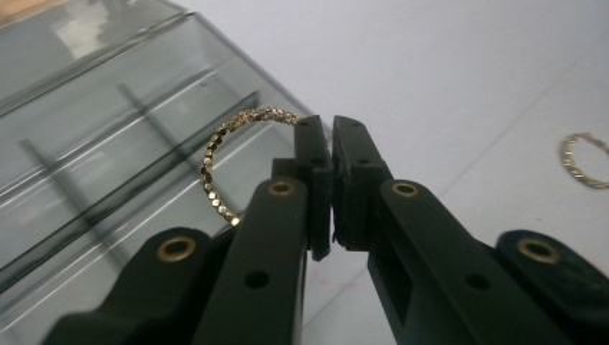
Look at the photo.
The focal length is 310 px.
The distance from the camera to pixel <539, 81> comes out to two hundred fifty-three millimetres.
Going straight from pixel <539, 81> to pixel <500, 210> covers one hundred twenty-nine millimetres.
The vector from pixel <210, 137> to pixel <447, 131> has a length of one hundred sixty-five millimetres.
The range from the camera to pixel <559, 38> is two hundred seventy-eight millimetres.
In camera coordinates, pixel <387, 288> has a depth of seventy-seven millimetres.
